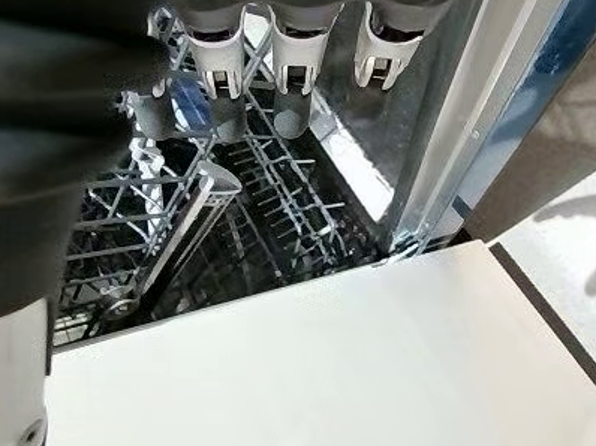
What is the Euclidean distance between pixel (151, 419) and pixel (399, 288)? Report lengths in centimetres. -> Around 29.4 cm.
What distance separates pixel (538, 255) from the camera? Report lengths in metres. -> It's roughly 0.586 m from the lens.
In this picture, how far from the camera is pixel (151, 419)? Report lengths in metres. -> It's about 0.249 m away.
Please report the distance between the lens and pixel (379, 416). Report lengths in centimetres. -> About 35.2 cm from the camera.
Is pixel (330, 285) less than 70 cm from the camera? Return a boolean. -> true
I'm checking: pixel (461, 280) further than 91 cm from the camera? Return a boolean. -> false
